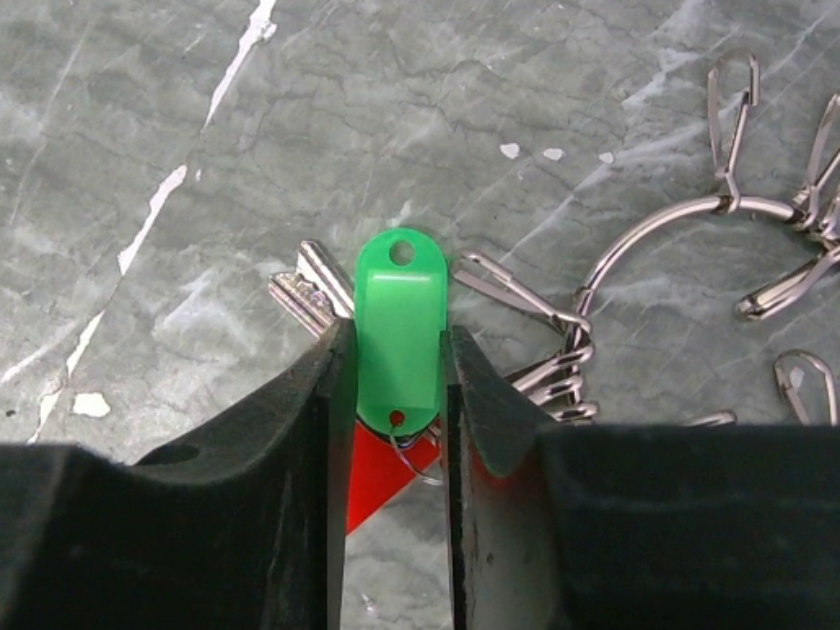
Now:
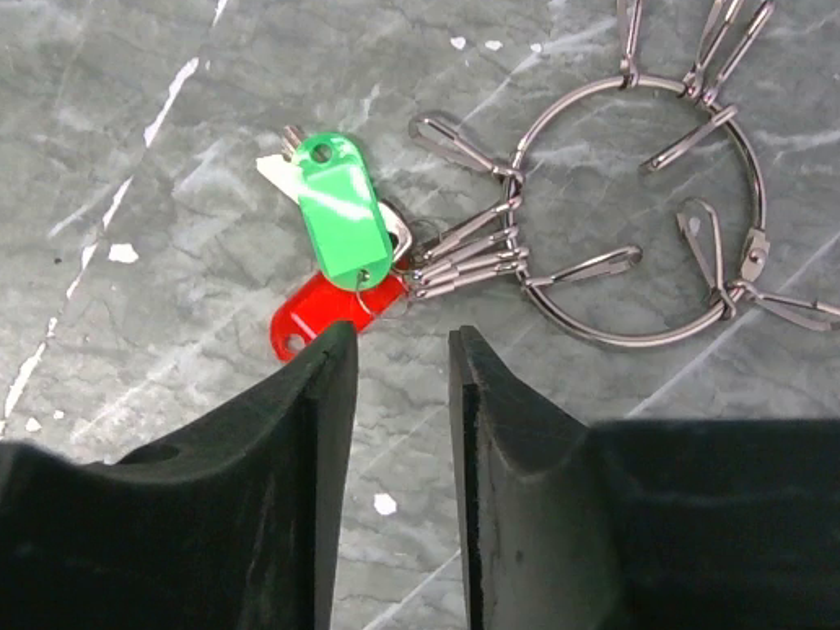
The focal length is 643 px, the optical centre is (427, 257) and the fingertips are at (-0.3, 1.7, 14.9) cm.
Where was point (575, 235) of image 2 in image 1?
[649, 389]
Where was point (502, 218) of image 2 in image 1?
[563, 371]
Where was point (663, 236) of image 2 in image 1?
[757, 392]
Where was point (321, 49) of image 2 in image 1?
[339, 156]
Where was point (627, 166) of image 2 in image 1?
[716, 306]
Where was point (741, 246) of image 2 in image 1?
out of view
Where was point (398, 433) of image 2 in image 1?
[425, 628]
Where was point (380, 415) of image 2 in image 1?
[404, 606]
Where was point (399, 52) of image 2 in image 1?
[436, 161]
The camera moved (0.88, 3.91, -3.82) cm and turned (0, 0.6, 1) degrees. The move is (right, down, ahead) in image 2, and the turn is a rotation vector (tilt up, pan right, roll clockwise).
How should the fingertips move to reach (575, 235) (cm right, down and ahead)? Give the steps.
Same point in image 1: (649, 389)
Lens distortion: small
Without the rotation = (649, 389) rotated by (0, -0.6, -1) degrees = (644, 385)
Shift in y = 385 − 235 = 150 px
Pixels from centre = 385 − 257 = 128 px
Depth = (focal length × move down − pixels from centre × move ahead) / shift = (643 × 3.91 − 128 × (-3.82)) / 150 = (2514.13 − (-488.96)) / 150 = 3003.09 / 150 = 20.0 cm
Right of the camera = (x − centre x) × depth / focal length = (575 − 427) × 20.0 / 643 = 4.6 cm
Down from the camera = (y − centre y) × depth / focal length = (235 − 257) × 20.0 / 643 = -0.7 cm
Offset = (right, down, depth) − fingertips = (4.6, -0.7, 20.0) − (-0.3, 1.7, 14.9) = (4.9, -2.4, 5.1) cm
If I closed now, would that point be between the fingertips? no
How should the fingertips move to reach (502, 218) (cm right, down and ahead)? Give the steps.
Same point in image 1: (563, 371)
Lens distortion: small
Without the rotation = (563, 371) rotated by (0, -0.6, -1) degrees = (558, 368)
Shift in y = 368 − 218 = 150 px
Pixels from centre = 368 − 257 = 111 px
Depth = (focal length × move down − pixels from centre × move ahead) / shift = (643 × 3.91 − 111 × (-3.82)) / 150 = (2514.13 − (-424.02)) / 150 = 2938.15 / 150 = 19.6 cm
Right of the camera = (x − centre x) × depth / focal length = (502 − 427) × 19.6 / 643 = 2.3 cm
Down from the camera = (y − centre y) × depth / focal length = (218 − 257) × 19.6 / 643 = -1.2 cm
Offset = (right, down, depth) − fingertips = (2.3, -1.2, 19.6) − (-0.3, 1.7, 14.9) = (2.6, -2.9, 4.7) cm
If I closed now, would that point be between the fingertips? no
